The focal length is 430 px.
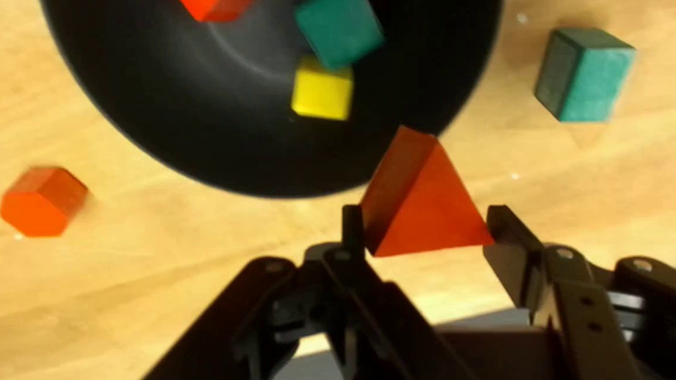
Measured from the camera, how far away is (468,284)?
0.361 m

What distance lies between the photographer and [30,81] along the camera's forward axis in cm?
24.8

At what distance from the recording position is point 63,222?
0.271 m

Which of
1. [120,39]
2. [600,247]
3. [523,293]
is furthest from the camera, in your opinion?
[600,247]

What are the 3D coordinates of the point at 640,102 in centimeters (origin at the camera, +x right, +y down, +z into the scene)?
(18.8, -5.4, 26.3)

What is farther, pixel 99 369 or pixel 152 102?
pixel 99 369

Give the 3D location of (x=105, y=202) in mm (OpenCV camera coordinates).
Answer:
(-157, 8, 299)

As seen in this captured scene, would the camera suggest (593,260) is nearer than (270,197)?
No

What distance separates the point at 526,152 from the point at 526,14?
0.090 metres

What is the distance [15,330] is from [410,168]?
39.5 cm

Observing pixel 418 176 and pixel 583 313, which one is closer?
pixel 583 313

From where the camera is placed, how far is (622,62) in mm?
207

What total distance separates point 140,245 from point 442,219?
0.253 metres

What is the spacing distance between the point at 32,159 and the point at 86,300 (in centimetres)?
13.7

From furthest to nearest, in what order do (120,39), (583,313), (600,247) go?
(600,247), (120,39), (583,313)

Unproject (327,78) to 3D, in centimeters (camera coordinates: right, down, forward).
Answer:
(-0.5, -5.5, 21.6)

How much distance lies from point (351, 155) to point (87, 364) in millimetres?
357

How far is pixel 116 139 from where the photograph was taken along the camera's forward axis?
0.270 meters

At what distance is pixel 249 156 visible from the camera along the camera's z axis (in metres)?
0.233

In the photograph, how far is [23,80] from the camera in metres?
0.248

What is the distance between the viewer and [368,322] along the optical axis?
3.47 inches

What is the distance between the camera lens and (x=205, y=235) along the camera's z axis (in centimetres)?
32.0

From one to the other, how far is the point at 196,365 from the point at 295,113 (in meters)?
0.183
